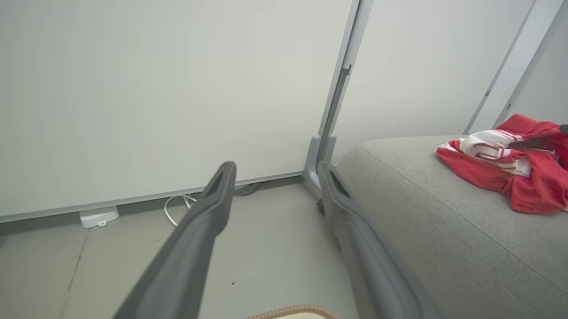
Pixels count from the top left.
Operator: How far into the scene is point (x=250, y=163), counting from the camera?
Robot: 0.750 m
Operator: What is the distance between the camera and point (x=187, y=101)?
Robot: 0.560 m
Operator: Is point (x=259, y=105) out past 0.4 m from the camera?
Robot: Yes
